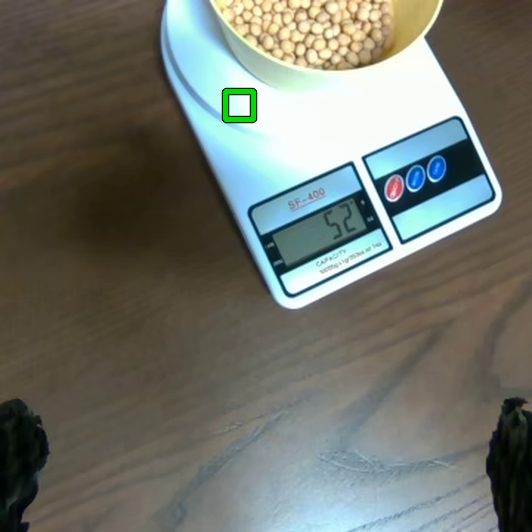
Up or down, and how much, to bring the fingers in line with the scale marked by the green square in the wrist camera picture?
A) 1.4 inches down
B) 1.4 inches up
B) 1.4 inches up
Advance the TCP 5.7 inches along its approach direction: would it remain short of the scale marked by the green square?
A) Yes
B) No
A) Yes
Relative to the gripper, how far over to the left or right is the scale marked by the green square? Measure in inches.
0.7 inches to the left
